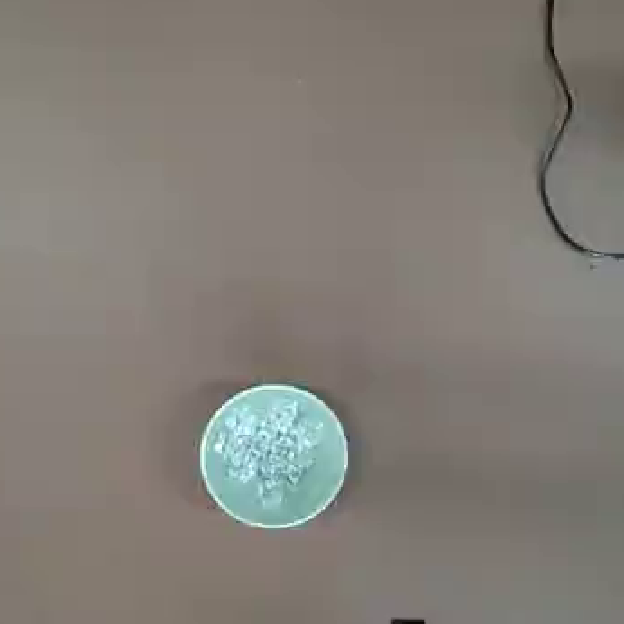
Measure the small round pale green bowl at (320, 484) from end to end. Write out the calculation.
Physical size ≈ 12.6 cm
Edges: (201, 456), (347, 456)
Size in the image = 347 − 201 = 146 px
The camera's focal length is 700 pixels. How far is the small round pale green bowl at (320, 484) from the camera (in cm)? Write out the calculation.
Depth = focal length × physical size ÷ size in the image = 700 × 12.6 ÷ 146 = 60.4 cm
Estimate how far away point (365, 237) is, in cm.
59.6
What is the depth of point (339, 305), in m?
0.606
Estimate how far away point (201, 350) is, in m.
0.612
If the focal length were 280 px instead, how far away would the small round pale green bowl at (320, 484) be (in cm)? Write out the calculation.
Depth = focal length × physical size ÷ size in the image = 280 × 12.6 ÷ 146 = 24.2 cm
